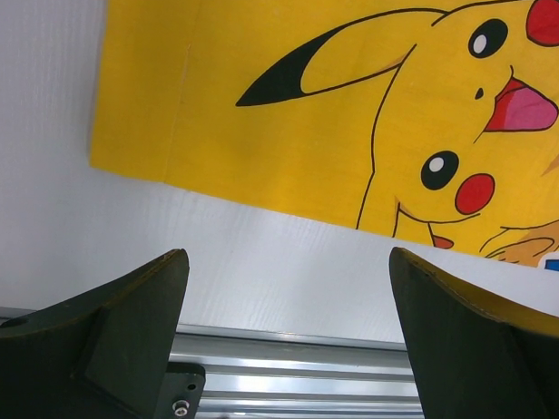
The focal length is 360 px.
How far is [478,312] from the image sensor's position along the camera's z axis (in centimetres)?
7.9

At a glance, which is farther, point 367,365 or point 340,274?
point 367,365

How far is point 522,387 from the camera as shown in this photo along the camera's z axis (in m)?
0.063

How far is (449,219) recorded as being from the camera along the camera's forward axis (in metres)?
0.274

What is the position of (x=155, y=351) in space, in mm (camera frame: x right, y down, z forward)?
(-40, 46, 115)

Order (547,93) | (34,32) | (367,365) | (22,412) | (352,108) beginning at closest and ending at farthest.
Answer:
1. (22,412)
2. (34,32)
3. (352,108)
4. (547,93)
5. (367,365)

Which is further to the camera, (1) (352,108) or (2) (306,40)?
(1) (352,108)

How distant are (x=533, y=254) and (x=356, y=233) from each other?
180 millimetres

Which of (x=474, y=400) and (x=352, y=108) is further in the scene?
(x=352, y=108)

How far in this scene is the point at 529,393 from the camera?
0.061 metres

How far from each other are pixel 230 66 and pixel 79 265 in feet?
0.511

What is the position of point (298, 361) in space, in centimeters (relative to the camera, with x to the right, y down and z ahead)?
(1.6, 13.2, 30.5)

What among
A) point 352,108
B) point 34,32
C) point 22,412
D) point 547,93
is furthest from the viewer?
point 547,93

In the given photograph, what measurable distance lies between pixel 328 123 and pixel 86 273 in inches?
7.20

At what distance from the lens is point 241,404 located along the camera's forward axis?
0.314m

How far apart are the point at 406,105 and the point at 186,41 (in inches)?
5.41

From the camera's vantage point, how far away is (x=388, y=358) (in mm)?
333

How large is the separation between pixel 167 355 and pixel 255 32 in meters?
0.163

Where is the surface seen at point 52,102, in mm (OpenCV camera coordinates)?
(-118, -55, 184)

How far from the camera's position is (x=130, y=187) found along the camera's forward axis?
0.212 m

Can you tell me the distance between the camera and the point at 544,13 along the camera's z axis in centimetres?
21.7

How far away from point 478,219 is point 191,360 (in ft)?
0.838

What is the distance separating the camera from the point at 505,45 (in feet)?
0.723
